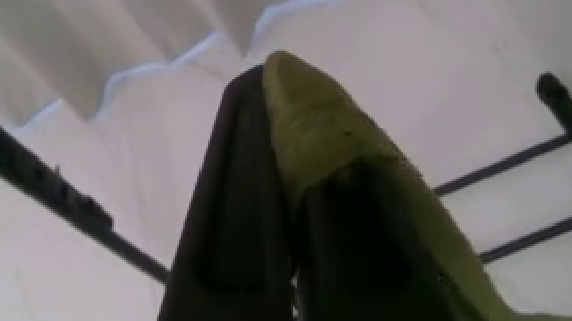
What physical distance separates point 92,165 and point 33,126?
0.228 metres

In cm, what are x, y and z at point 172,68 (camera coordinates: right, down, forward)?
(-27.3, -22.4, 155.5)

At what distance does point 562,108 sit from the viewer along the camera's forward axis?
122.7 cm

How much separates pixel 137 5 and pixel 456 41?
67.8cm

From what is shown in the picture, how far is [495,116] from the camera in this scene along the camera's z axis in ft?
4.211

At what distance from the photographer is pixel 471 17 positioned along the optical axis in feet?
4.564

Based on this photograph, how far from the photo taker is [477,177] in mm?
1231

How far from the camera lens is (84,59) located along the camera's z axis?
4.859ft

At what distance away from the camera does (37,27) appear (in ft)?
4.397

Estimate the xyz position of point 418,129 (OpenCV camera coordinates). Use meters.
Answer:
(0.256, -0.065, 1.316)

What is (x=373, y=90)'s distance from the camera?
4.529ft

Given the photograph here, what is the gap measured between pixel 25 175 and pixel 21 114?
95.3 centimetres

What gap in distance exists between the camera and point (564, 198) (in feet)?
3.884

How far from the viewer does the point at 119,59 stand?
154.0 centimetres

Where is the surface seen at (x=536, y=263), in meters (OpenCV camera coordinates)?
(0.412, 0.167, 1.152)
